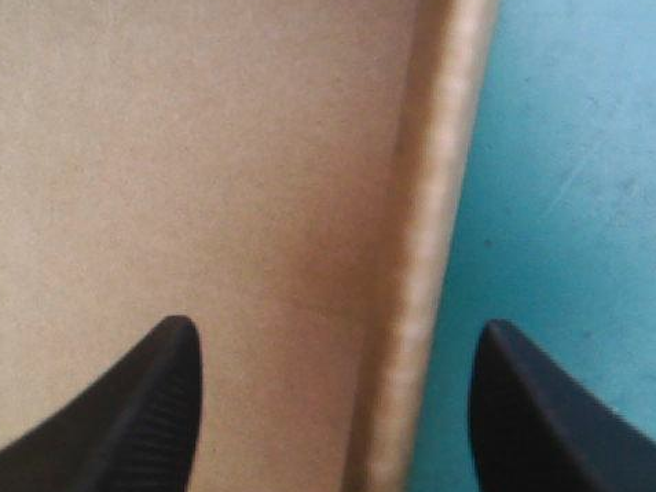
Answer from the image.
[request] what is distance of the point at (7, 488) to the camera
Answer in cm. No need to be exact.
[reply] 7 cm
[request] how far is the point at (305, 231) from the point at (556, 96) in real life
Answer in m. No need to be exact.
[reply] 0.07 m
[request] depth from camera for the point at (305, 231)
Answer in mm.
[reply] 175 mm
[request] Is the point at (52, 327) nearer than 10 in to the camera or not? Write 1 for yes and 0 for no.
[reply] 1
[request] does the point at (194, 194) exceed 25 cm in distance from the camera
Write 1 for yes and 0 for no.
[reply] 0
